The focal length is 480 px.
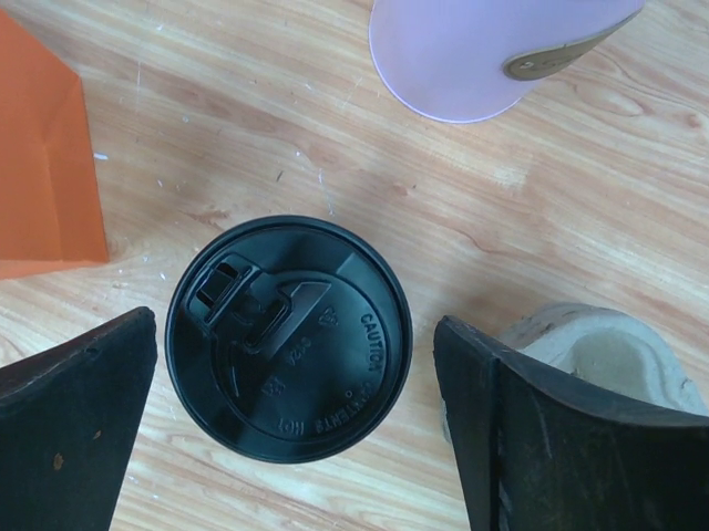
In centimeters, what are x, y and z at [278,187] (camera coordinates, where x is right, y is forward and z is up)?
(-4.5, 27.7, 4.6)

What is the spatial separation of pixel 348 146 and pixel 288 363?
17.5 cm

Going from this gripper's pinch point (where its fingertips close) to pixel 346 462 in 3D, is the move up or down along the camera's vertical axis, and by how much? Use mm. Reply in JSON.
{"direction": "down", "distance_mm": 99}

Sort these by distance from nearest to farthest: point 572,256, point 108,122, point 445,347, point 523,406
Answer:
point 523,406
point 445,347
point 108,122
point 572,256

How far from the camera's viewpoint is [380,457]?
283mm

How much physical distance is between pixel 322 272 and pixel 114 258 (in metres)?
0.184

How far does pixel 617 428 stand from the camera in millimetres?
62

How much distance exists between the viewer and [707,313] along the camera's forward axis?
304mm

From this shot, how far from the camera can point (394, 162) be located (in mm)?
284

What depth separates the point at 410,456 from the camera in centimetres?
28.5

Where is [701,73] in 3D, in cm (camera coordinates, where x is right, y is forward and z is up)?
(20.9, 30.4, 11.7)

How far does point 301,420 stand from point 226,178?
0.176m

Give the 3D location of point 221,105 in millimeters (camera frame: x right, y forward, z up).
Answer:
(-79, 274, 95)

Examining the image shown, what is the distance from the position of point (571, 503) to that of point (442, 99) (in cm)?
22.5

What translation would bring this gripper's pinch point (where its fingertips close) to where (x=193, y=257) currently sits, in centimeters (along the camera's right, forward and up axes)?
(-7.5, 12.3, 2.2)

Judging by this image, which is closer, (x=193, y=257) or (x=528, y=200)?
(x=193, y=257)

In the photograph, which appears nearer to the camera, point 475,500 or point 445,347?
point 475,500

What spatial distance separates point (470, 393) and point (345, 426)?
4.4cm

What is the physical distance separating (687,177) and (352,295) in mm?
266

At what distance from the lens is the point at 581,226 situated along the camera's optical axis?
0.296 m

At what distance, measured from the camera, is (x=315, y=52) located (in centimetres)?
28.0

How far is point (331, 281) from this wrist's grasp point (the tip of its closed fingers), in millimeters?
20

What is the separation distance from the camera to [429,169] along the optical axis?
0.940 feet

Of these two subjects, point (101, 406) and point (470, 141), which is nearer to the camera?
point (101, 406)

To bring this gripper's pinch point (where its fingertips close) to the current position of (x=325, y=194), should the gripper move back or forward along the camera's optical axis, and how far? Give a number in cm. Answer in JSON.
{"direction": "forward", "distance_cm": 13.2}

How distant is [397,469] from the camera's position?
0.284 meters

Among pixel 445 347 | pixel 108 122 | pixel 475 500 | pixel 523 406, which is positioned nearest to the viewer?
pixel 523 406
